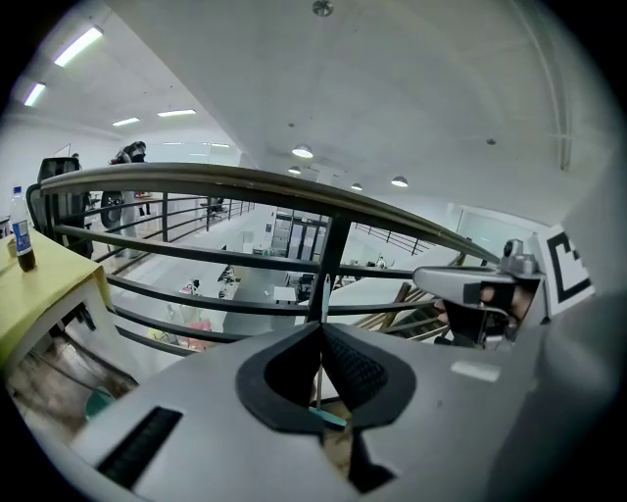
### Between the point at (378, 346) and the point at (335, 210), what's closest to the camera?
point at (378, 346)

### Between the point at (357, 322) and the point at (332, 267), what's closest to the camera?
point at (332, 267)

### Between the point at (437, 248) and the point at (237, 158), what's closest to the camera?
point at (437, 248)

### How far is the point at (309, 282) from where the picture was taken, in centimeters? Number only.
530

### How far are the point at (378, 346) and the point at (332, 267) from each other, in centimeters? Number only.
39

